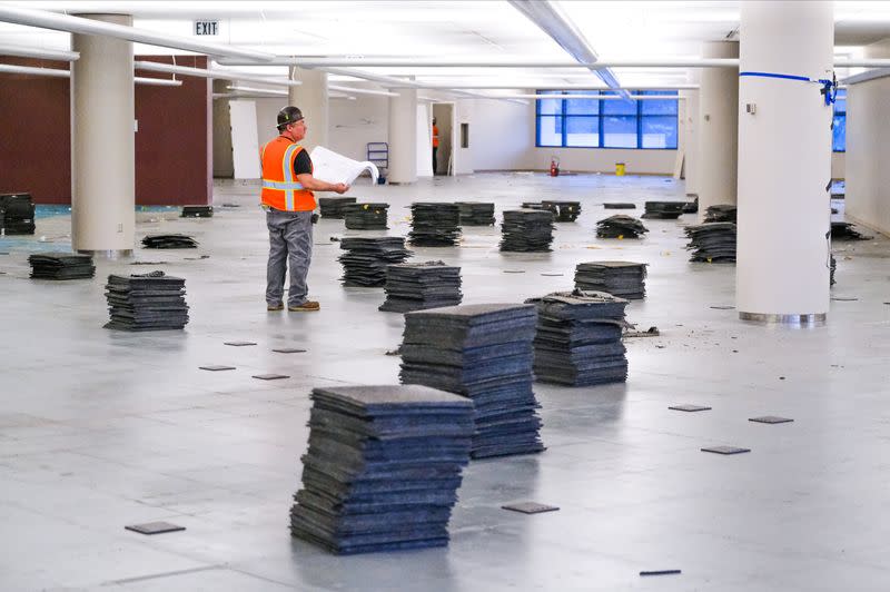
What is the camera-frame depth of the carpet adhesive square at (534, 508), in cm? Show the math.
Opposite edges: (501, 508), (559, 508)
Physical span across the line of sight ~ 27.9 cm
Span in the image = 559 - 501 = 58 px
Focal length ~ 1450 px
Depth = focal length * physical span / span in the image = 1450 * 27.9 / 58 = 697.5 cm
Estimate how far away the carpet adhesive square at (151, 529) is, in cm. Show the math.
Opposite edges: (124, 528), (185, 529)
Physical span across the line of sight ~ 27.5 cm
Span in the image = sqrt((185 - 124)**2 + (529 - 528)**2) = 61 px
Depth = focal length * physical span / span in the image = 1450 * 27.5 / 61 = 653.7 cm
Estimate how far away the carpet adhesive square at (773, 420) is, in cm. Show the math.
Opposite edges: (748, 420), (793, 420)
Physical span across the line of sight ~ 29.6 cm
Span in the image = 793 - 748 = 45 px
Depth = focal length * physical span / span in the image = 1450 * 29.6 / 45 = 953.8 cm
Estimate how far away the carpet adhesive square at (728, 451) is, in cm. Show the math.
Opposite edges: (700, 450), (750, 450)
Physical span across the line of sight ~ 29.2 cm
Span in the image = 750 - 700 = 50 px
Depth = focal length * physical span / span in the image = 1450 * 29.2 / 50 = 846.8 cm
